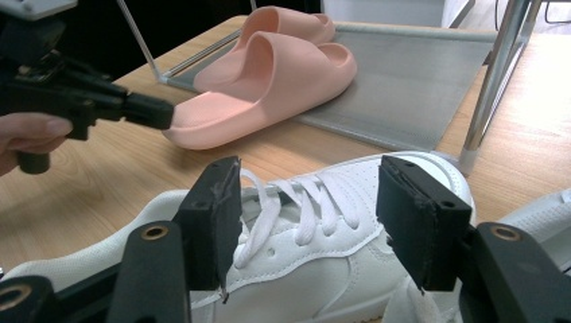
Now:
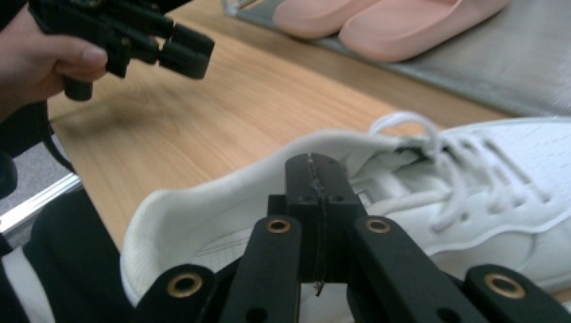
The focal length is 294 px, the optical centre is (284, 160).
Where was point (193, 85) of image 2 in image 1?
[121, 152]
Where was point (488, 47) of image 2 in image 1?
[373, 92]
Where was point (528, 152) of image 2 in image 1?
[352, 187]
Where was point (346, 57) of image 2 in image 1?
hidden
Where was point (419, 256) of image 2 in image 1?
on the gripper
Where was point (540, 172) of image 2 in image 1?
[355, 204]
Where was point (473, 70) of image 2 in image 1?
[360, 113]
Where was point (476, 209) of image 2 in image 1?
[284, 243]
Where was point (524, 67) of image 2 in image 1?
[400, 107]
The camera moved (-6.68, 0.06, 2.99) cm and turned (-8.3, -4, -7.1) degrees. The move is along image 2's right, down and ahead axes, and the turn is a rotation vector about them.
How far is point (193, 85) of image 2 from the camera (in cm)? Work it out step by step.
In image 1: (121, 152)
Lens distortion: small
With the camera's turn undone = (121, 152) rotated by (8.3, 4, 7.1) degrees = (149, 91)
Shift in x = 149 - 193 = -44 px
Pixels from centre = 149 - 284 = -135 px
Depth = (focal length × move right - pixels from centre × move ahead) / shift = (294 × (-6.68) - (-135) × 2.99) / (-44) = (-1963.92 - (-403.65)) / (-44) = -1560.27 / (-44) = 35.5 cm
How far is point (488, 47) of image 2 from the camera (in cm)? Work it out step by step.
In image 1: (373, 92)
Lens distortion: small
With the camera's turn undone = (373, 92) rotated by (8.3, 4, 7.1) degrees = (411, 57)
Shift in x = 411 - 488 = -77 px
Pixels from centre = 411 - 284 = 127 px
Depth = (focal length × move right - pixels from centre × move ahead) / shift = (294 × (-6.68) - 127 × 2.99) / (-77) = (-1963.92 - 379.73) / (-77) = -2343.65 / (-77) = 30.4 cm
